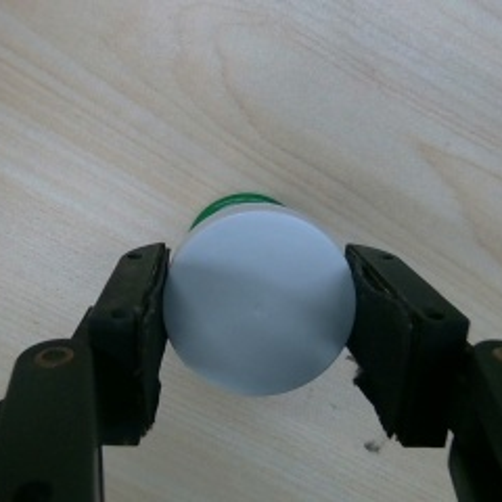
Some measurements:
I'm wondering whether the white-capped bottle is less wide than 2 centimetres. no
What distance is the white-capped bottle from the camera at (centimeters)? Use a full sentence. Relative to the camera, the white-capped bottle sits at a depth of 8.9 centimetres.
